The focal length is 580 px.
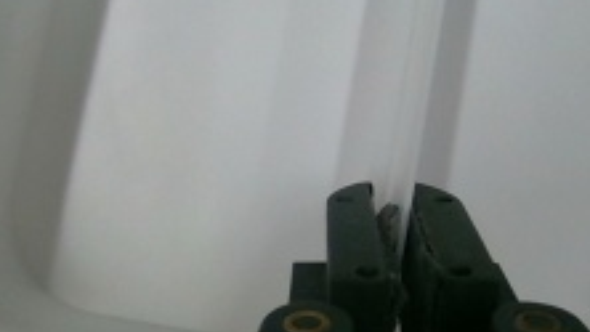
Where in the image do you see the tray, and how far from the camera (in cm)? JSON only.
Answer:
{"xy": [205, 107], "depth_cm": 19.0}

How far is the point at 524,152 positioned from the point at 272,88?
0.09 m

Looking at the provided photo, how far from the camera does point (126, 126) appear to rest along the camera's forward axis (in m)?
0.19

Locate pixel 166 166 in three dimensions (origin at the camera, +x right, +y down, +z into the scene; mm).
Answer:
(-40, 0, 184)

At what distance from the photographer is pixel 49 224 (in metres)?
0.18

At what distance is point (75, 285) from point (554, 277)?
0.15m

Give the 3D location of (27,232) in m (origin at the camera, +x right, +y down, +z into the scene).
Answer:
(-0.080, 0.020, 0.177)

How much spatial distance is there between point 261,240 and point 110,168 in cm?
5.3

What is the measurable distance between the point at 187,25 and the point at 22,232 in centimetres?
8.3

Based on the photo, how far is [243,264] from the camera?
17.3 centimetres

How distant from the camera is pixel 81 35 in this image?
0.635 ft

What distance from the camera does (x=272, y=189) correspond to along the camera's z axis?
0.589ft

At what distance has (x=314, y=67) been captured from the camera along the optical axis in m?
0.19

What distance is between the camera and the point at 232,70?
0.19m

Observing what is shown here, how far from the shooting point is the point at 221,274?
17.3 centimetres
